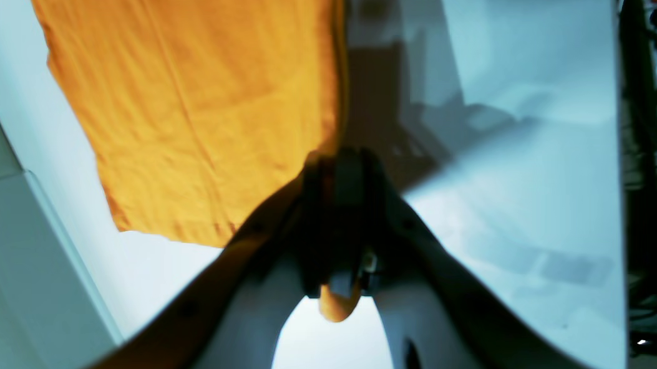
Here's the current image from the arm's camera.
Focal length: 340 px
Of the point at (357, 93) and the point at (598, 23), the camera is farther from the point at (357, 93).
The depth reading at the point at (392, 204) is 90 mm.
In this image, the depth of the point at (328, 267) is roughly 96 mm.
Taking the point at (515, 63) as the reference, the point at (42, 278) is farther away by 494 mm.
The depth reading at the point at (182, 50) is 187 mm.
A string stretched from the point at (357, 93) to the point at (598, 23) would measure 86 mm.
